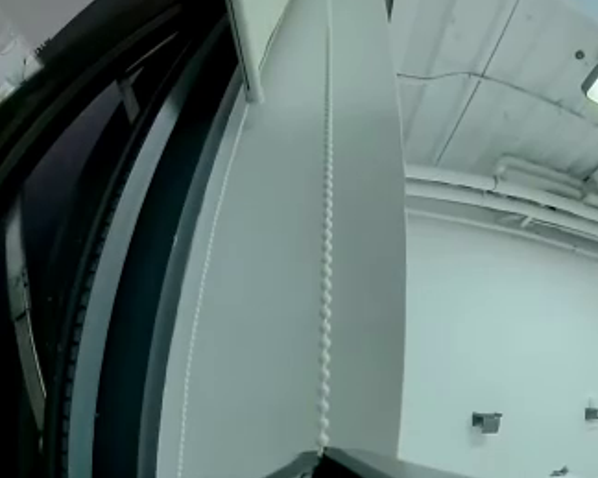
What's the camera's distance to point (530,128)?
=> 153.3 cm
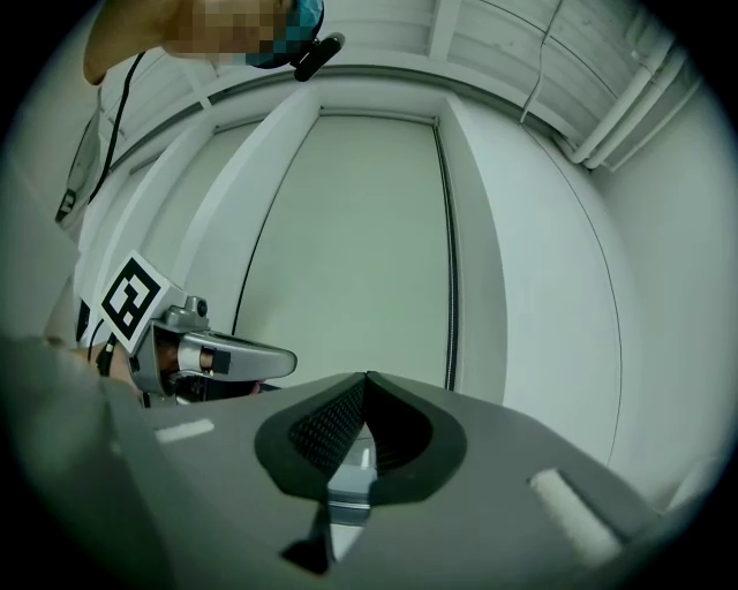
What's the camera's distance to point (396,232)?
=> 61.0 cm
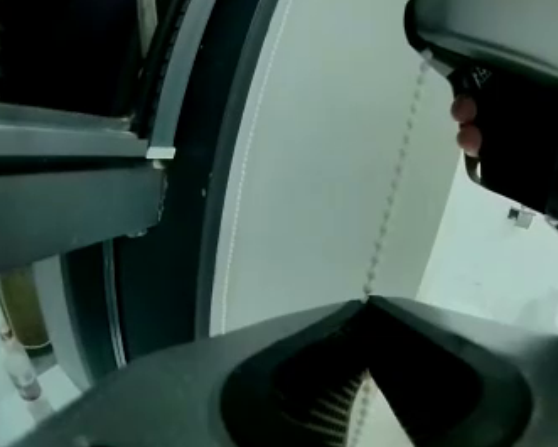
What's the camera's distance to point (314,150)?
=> 24.1 cm
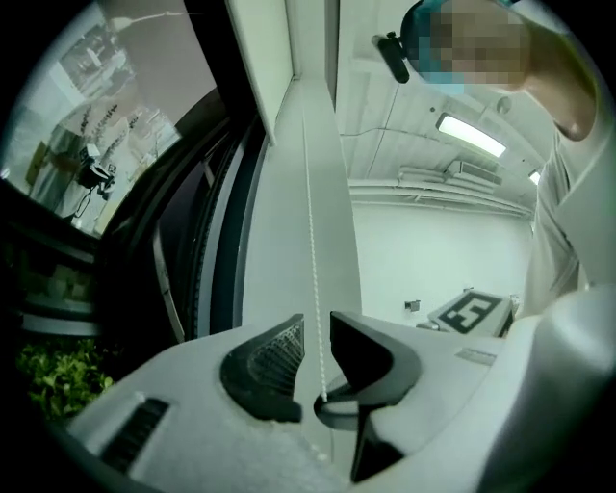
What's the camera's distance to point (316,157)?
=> 35.9 cm
